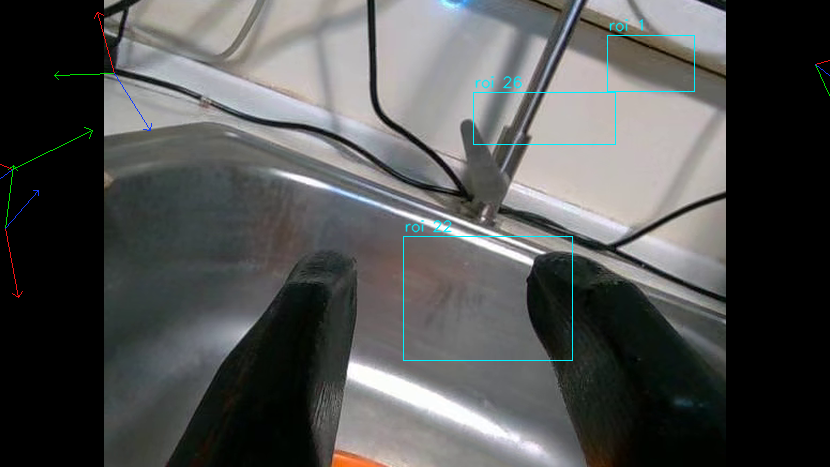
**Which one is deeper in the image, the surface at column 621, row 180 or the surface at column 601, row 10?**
surface at column 621, row 180

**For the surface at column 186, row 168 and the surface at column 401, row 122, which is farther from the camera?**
surface at column 401, row 122

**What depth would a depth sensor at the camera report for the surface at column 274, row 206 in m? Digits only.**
0.372

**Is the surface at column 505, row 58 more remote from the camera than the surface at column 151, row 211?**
yes

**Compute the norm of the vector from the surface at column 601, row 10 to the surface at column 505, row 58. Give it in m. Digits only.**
0.093

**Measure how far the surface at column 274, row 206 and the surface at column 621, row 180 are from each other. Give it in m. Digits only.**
0.357

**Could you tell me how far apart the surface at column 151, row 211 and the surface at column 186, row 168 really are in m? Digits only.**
0.041

